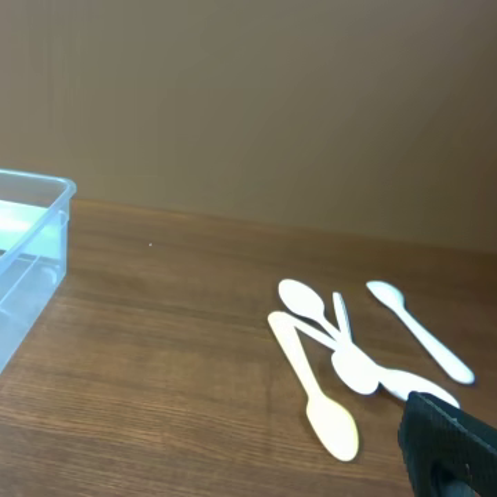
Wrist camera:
| fingers to the thin handle at 453,365 forward along the gripper's pointing direction (millimeters) | 248 |
| end effector lateral offset to the thin handle at 453,365 (millimeters; count right as positive) | +240 |
